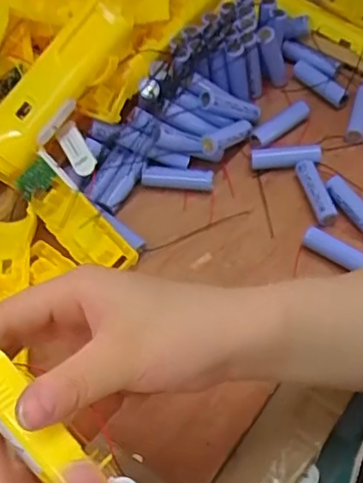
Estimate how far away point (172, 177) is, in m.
0.52
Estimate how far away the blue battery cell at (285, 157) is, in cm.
54.9
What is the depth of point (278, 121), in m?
0.55
